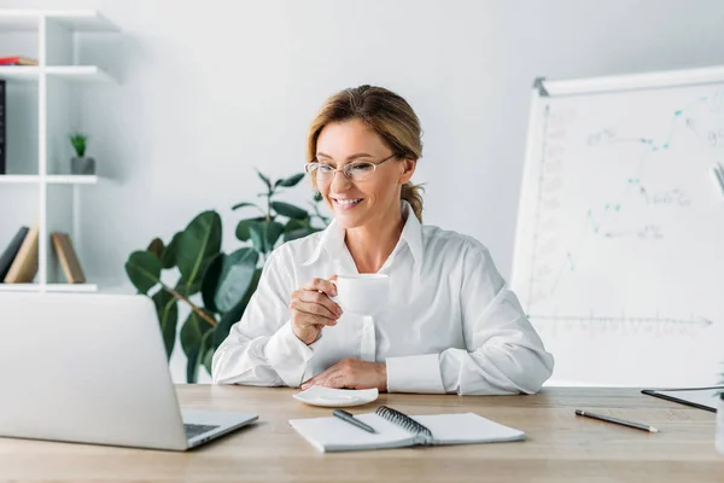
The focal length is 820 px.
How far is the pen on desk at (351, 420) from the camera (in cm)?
128.8
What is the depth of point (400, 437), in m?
1.23
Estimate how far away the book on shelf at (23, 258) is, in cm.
325.2
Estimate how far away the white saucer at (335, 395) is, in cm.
147.5
